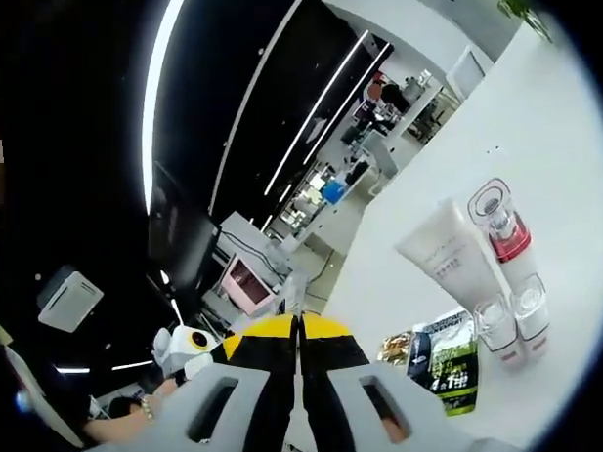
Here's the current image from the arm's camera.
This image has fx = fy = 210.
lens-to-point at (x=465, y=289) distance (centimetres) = 13.2
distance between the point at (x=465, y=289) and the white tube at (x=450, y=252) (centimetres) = 4.4
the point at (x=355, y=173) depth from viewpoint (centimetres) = 263.4
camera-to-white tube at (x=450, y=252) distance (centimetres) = 13.1
